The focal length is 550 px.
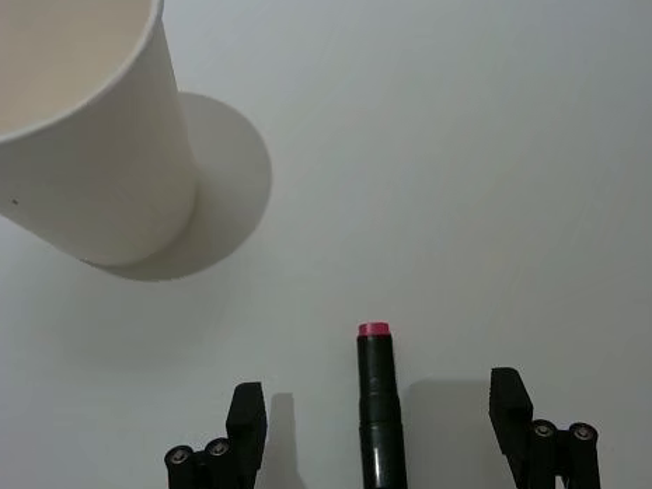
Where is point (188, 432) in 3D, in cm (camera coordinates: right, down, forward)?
(-5.3, 7.3, 22.0)

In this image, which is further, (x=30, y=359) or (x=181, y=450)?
(x=30, y=359)

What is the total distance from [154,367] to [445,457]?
0.12 metres

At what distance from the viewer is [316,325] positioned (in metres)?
0.23

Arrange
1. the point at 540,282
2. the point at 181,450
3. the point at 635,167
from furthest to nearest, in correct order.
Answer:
1. the point at 635,167
2. the point at 540,282
3. the point at 181,450

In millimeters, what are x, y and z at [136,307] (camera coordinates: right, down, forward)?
(-78, 26, 236)

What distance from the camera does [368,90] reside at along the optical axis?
274mm

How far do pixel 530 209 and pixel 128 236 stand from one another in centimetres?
17.7

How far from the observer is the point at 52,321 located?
23.4 centimetres

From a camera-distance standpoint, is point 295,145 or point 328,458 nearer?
point 328,458

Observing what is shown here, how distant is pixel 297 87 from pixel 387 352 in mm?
138

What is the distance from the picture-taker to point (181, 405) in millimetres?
223

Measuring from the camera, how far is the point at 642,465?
0.22 metres

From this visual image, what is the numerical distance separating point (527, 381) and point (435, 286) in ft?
0.18

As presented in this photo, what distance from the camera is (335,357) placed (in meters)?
0.23

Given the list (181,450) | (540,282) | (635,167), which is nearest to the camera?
(181,450)

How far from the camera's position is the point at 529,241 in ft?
0.82

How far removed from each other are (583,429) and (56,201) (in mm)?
158

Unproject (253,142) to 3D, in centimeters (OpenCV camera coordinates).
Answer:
(-3.4, -4.8, 26.1)

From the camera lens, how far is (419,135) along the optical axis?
0.876 feet

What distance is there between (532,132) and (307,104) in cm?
11.3

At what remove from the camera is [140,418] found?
0.727 feet
